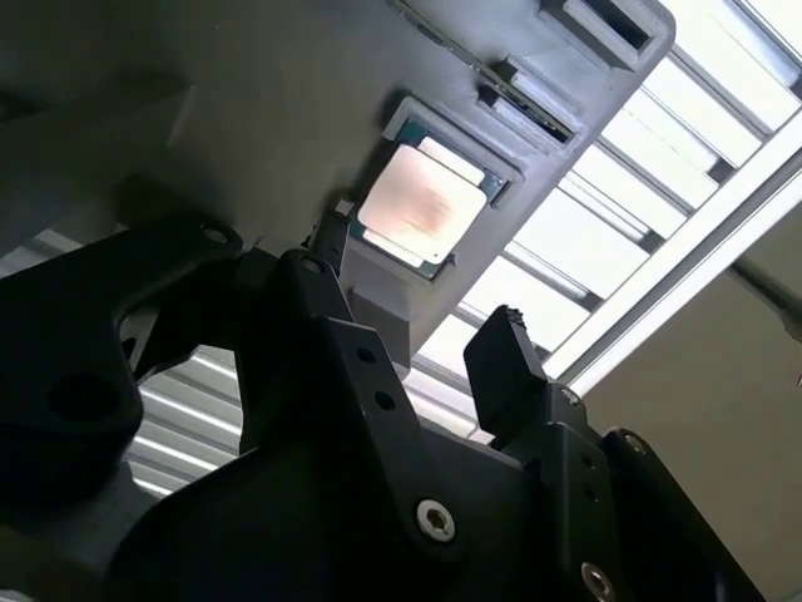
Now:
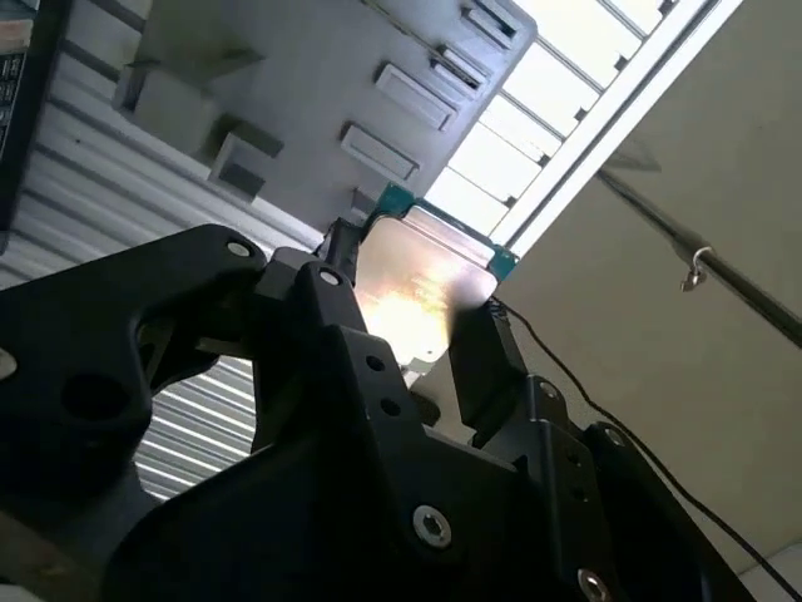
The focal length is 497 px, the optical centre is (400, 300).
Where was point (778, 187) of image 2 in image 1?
out of view
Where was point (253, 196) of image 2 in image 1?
hidden
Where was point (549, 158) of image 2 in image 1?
[663, 240]
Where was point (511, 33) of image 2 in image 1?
[643, 41]
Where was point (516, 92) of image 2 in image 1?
[622, 138]
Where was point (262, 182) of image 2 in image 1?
hidden
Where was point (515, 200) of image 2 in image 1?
[601, 300]
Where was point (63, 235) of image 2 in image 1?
out of view
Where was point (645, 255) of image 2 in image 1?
hidden
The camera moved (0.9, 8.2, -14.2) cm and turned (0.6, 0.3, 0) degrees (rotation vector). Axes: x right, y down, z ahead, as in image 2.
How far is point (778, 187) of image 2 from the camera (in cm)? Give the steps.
In image 1: out of view, so can't triangulate
Depth by eye ≈ 125.0 cm
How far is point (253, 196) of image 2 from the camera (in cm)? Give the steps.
In image 1: hidden, so can't triangulate
Depth by eye ≈ 34.6 cm
